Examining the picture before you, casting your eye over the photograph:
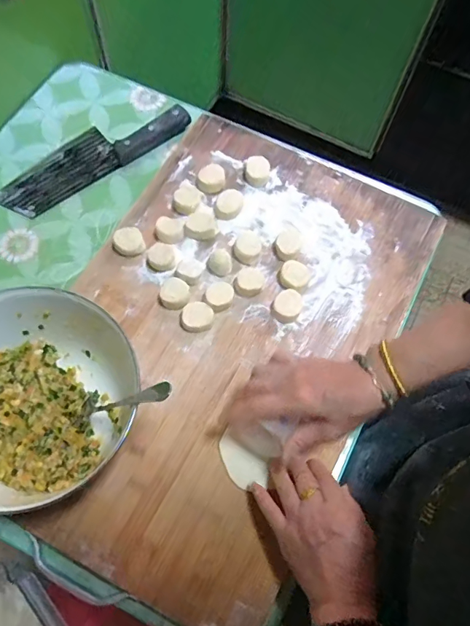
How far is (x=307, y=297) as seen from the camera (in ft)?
1.674

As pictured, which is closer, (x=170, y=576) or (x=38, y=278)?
(x=170, y=576)

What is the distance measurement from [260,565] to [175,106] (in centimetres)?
59.1

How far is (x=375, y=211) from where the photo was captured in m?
0.577

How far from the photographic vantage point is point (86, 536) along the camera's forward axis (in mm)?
373

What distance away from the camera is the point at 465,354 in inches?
12.98

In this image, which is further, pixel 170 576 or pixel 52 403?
pixel 52 403

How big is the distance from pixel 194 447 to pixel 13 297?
0.230 metres

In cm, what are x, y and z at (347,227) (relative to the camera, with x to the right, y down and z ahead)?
(13.9, -10.0, 56.0)

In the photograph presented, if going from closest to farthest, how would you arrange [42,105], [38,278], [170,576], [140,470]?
[170,576] < [140,470] < [38,278] < [42,105]

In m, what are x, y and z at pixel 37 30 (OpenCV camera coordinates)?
(-0.296, -0.408, 0.715)

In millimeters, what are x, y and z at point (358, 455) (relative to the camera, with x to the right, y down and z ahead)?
(136, 161, 452)

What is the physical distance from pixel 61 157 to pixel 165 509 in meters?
0.487

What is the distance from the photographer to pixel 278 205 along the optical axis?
57.3 centimetres

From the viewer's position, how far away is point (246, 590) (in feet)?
1.189

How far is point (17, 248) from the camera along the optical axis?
0.547 metres

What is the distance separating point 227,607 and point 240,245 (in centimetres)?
39.4

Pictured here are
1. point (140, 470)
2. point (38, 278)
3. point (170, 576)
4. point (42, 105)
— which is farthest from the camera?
point (42, 105)

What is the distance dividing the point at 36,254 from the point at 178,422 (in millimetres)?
287

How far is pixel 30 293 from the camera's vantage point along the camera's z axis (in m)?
0.416

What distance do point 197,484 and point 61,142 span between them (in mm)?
503

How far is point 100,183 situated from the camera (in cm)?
59.6

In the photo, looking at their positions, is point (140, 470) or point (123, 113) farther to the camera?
point (123, 113)
